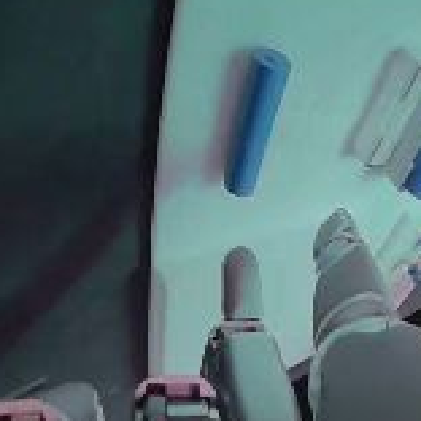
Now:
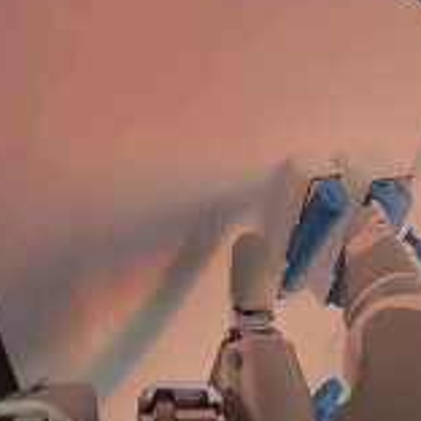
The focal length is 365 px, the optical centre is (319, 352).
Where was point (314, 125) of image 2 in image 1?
out of view
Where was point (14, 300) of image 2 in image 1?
[181, 66]
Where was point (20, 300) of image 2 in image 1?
[185, 68]
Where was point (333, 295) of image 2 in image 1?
[408, 179]
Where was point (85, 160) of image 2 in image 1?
out of view
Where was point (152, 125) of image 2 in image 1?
out of view
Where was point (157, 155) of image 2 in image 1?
out of view
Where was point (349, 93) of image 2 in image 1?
out of view
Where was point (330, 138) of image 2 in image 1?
out of view
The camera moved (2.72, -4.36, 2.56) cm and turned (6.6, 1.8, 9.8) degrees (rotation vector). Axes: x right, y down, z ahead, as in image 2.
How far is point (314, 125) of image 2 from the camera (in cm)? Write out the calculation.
In image 1: out of view, so can't triangulate
Depth by eye ≈ 13.7 cm
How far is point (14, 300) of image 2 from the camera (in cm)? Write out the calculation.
In image 1: (181, 66)
Lens distortion: too large to triangulate
Depth by eye ≈ 8.3 cm
